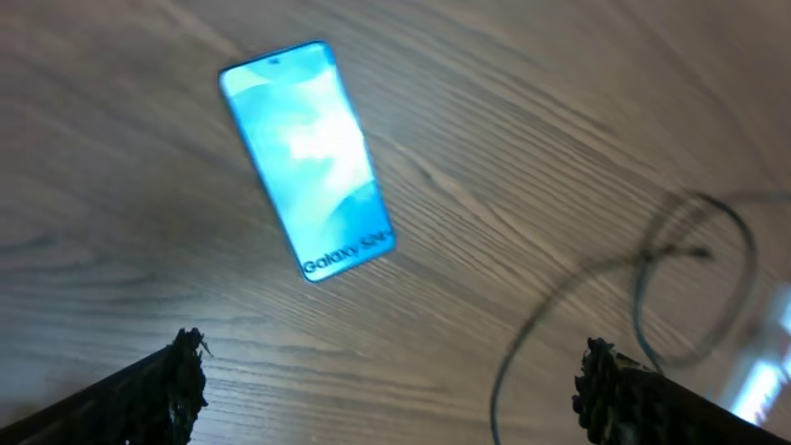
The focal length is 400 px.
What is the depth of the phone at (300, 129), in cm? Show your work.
Actual size ≈ 15.7 cm
Edge pixels: (269, 54), (357, 264)
Size in the image = √((357 - 269)² + (264 - 54)²) = 228 px
Depth = focal length · actual size / size in the image = 400 · 15.7 / 228 = 27.5 cm
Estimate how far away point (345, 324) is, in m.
0.322
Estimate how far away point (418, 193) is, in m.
0.319
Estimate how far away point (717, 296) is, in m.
0.465
